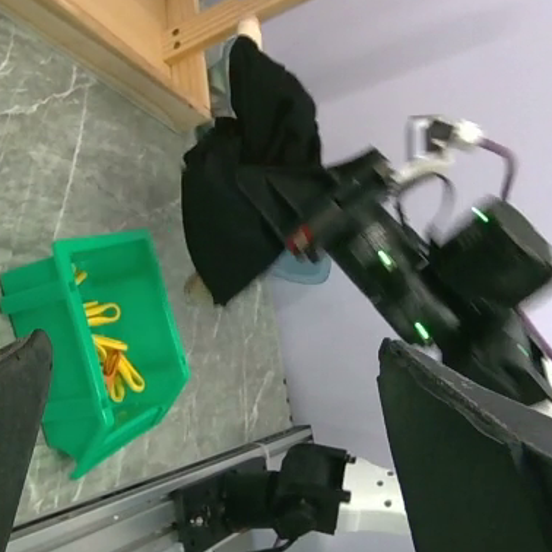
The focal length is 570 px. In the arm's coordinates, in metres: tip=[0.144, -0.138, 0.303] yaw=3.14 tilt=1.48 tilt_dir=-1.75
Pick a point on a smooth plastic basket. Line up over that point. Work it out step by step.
Smooth plastic basket: pixel (86, 425)
Spot straight below the gripper: left of the picture
Error right in the picture ≈ 0.204 m
Error up in the picture ≈ 0.051 m
Picture right, in the arm's axes = (cos(yaw), sin(yaw)) = (cos(3.14), sin(3.14)) = (-1.000, 0.002)
Picture up, in the arm's axes = (-sin(yaw), cos(yaw)) = (-0.002, -1.000)
Move = error right × picture right + error up × picture up = 0.204 × (-1.000, 0.002) + 0.051 × (-0.002, -1.000) = (-0.204, -0.051) m
New position = tip + move = (0.144, -0.138) + (-0.204, -0.051) = (-0.060, -0.189) m
Length of the move = √((-0.204)² + (-0.051)²) = 0.210 m
Lined up to begin with (within 0.02 m)? 0.210 ≥ 0.02, so no
